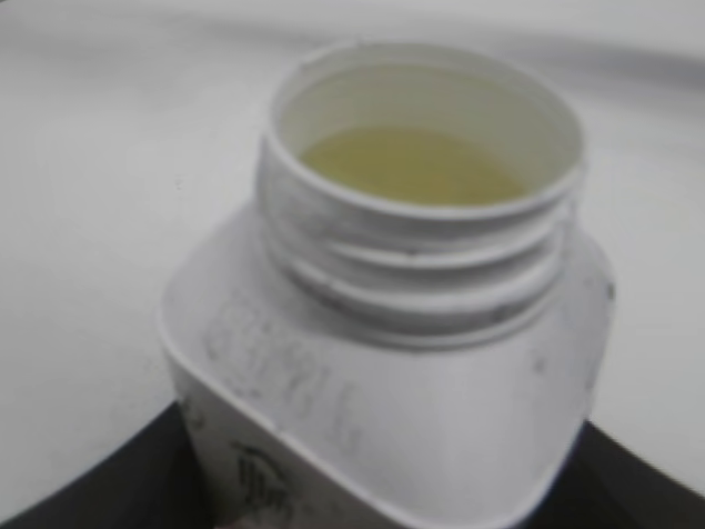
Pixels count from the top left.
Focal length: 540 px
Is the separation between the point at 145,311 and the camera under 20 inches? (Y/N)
Y
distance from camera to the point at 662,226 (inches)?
9.8 inches
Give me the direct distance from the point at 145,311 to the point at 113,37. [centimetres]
19.1 centimetres
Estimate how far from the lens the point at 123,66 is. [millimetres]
277 millimetres
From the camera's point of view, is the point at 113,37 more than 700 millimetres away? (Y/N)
N
